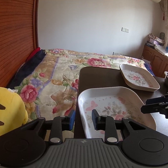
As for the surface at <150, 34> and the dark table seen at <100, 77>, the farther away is the surface at <150, 34>.
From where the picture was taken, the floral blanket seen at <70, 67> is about 85.8 cm away.
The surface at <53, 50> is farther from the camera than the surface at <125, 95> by 91.9 cm.
